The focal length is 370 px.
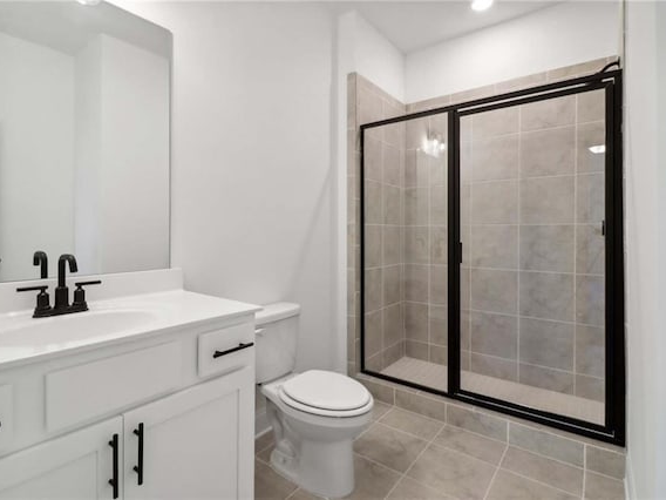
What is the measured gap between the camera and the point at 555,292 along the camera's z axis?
243 centimetres

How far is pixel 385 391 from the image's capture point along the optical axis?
236 centimetres

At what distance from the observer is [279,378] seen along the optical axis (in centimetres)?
179

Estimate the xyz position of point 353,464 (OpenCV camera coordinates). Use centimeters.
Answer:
(9, 98, 171)

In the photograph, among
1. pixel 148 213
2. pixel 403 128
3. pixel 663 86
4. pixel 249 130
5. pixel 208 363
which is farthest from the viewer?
pixel 403 128

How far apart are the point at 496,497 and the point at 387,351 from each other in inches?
49.5

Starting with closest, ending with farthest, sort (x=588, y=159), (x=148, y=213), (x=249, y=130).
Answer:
(x=148, y=213) → (x=249, y=130) → (x=588, y=159)

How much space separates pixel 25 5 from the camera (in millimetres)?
1177

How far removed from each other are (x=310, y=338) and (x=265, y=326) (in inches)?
23.2

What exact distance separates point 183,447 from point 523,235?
7.64ft

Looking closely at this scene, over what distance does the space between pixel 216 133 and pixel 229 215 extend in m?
0.39

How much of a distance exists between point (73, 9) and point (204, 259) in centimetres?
103

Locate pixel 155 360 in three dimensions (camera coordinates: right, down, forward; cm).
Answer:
(-48, 30, 98)

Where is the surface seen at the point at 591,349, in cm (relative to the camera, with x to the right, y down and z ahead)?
(158, 61, 233)

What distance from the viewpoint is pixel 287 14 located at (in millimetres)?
2085

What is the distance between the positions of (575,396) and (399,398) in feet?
3.55

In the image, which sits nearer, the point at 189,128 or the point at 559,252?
the point at 189,128

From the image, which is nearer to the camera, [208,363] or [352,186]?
[208,363]

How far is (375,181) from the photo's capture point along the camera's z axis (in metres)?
2.61

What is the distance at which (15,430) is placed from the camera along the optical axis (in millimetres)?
754

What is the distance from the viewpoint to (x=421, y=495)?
1557 millimetres

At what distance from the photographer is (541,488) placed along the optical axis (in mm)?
1620

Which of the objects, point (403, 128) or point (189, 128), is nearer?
point (189, 128)
